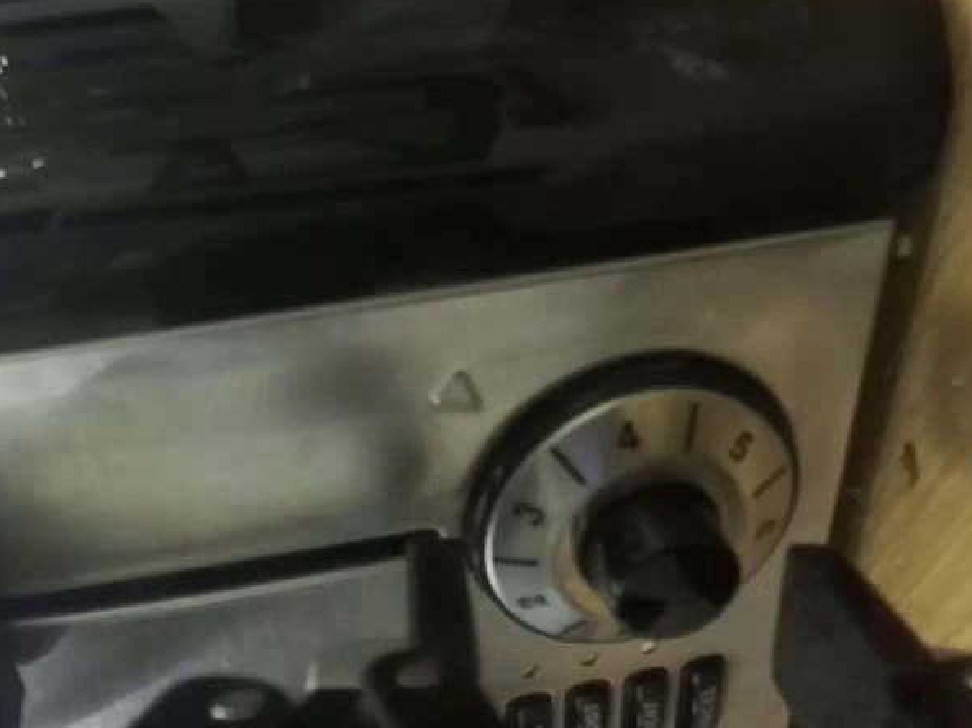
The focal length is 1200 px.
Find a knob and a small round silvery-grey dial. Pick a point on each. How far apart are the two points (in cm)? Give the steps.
Knob: at (658, 558), depth ≈ 15.9 cm
Small round silvery-grey dial: at (636, 487), depth ≈ 16.3 cm
Difference in the image plane ≈ 0.9 cm
Depth difference = 16.3 - 15.9 = 0.4 cm
Straight-line distance = √(difference in the image plane² + depth difference²) = √(0.9² + 0.4²) = 1.0 cm
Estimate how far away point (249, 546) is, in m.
0.165
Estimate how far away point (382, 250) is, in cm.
14.4
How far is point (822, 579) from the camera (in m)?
0.155
